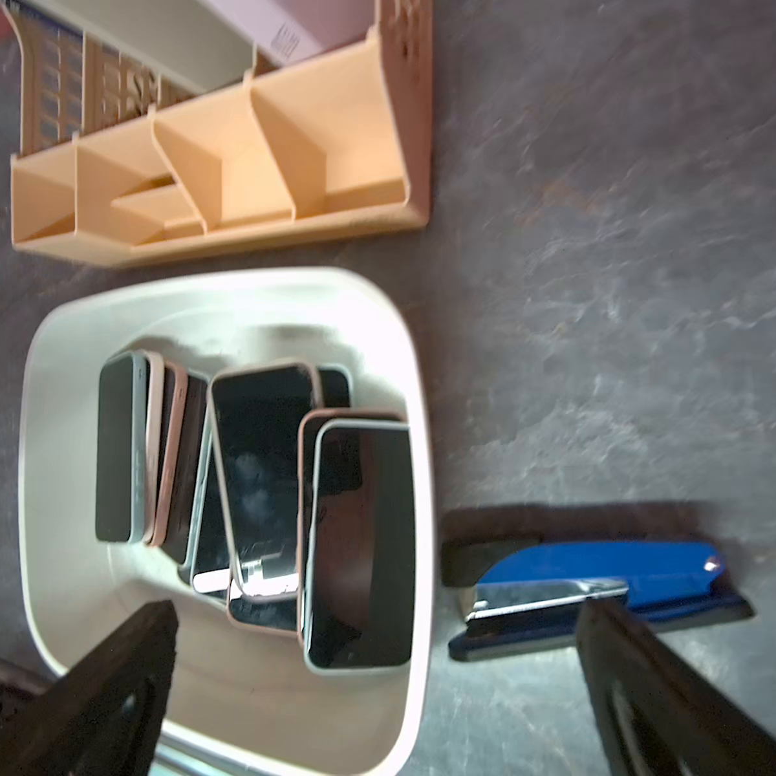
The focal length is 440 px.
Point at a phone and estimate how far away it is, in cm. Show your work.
Location: (264, 399)
Opposite edges: (263, 366), (282, 598)
Size in the image = √((282 − 263)² + (598 − 366)²) = 233 px
Physical size ≈ 16.1 cm
Depth = focal length × physical size / size in the image = 440 × 16.1 / 233 = 30.4 cm
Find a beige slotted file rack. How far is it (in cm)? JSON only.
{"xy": [290, 157], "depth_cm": 29.0}
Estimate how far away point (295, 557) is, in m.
0.314
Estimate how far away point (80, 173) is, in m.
0.320
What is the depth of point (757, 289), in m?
0.231
